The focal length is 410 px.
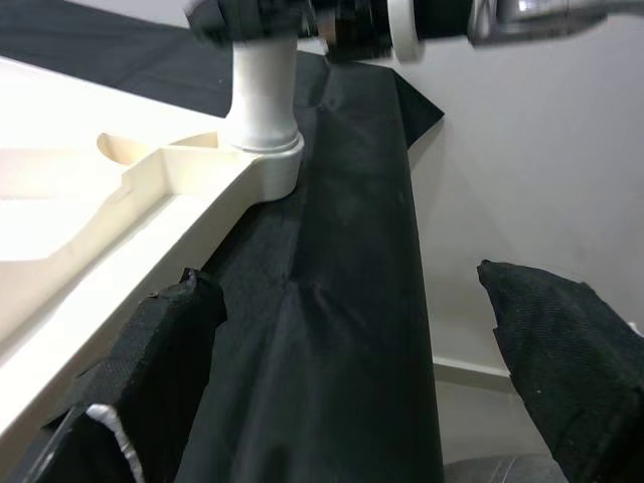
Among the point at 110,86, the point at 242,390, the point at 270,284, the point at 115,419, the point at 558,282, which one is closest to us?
the point at 115,419

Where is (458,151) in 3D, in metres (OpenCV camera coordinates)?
(0.217, -0.153, 0.677)

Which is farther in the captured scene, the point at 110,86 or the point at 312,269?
the point at 110,86

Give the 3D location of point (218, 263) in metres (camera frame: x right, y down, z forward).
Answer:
(-0.062, 0.011, 0.236)

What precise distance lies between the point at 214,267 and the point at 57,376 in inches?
4.05

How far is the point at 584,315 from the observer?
0.242 feet

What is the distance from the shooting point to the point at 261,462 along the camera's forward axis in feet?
0.53

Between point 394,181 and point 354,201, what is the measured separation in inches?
2.04

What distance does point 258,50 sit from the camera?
0.25 meters

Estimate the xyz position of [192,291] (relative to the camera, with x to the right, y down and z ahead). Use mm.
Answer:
(-28, 10, 87)

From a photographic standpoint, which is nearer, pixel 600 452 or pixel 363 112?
pixel 600 452

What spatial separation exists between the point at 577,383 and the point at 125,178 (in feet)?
0.79

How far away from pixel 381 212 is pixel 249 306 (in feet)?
0.42

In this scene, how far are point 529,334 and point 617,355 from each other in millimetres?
19

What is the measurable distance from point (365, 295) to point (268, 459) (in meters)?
0.10

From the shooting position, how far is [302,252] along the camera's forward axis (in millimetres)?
254

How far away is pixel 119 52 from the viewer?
458 mm

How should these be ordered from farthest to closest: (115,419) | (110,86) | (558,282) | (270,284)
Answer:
1. (110,86)
2. (270,284)
3. (558,282)
4. (115,419)

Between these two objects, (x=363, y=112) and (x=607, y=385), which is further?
(x=363, y=112)

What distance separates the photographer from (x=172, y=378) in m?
0.07

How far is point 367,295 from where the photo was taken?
23.6 cm

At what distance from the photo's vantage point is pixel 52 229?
0.24m

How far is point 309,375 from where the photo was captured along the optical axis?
0.629 feet
